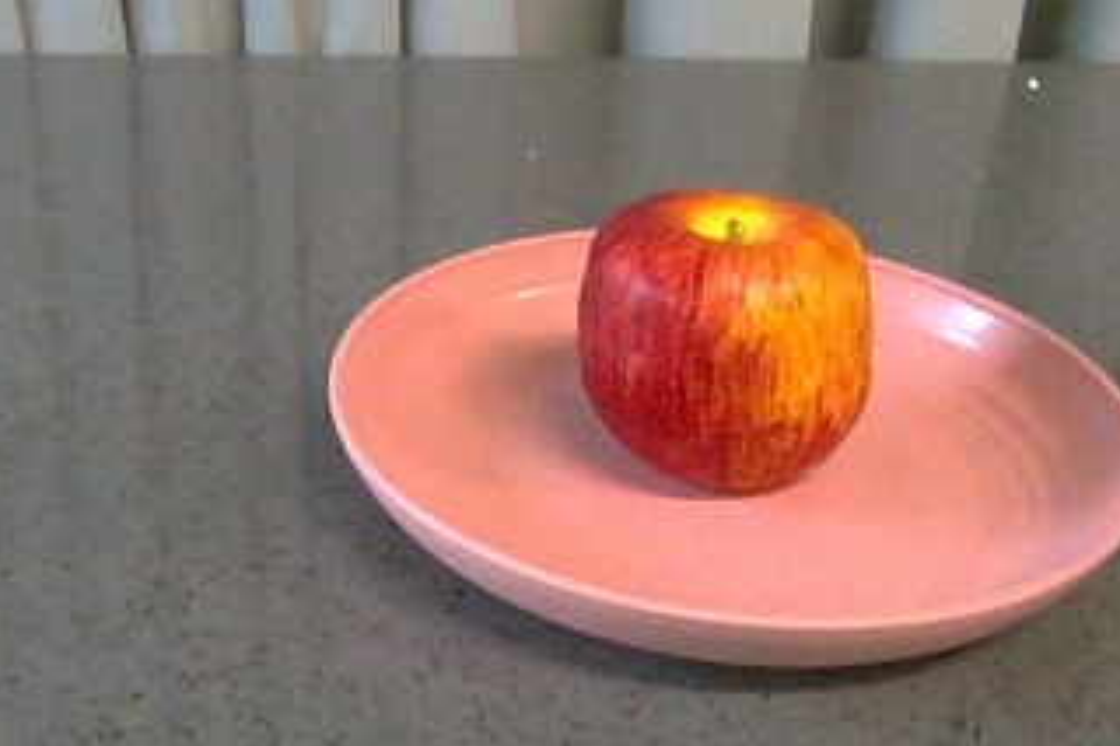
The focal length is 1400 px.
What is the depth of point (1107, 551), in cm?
27.8
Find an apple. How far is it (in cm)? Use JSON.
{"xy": [729, 334], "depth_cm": 30.4}
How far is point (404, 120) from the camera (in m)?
0.621
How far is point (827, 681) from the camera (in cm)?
28.6
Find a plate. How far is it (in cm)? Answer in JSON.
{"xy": [967, 520], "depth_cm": 33.1}
